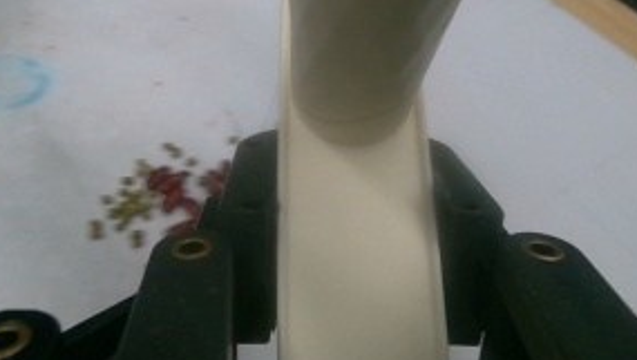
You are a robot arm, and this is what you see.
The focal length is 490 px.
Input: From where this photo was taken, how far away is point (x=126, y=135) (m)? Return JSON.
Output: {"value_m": 0.255}
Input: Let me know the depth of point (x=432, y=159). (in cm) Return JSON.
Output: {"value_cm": 9.7}
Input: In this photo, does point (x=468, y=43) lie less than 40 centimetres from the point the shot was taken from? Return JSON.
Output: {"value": true}
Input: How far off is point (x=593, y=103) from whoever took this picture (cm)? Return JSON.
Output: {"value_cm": 32.6}
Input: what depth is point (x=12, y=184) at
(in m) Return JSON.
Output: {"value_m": 0.228}
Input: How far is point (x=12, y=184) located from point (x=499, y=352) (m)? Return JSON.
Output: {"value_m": 0.234}
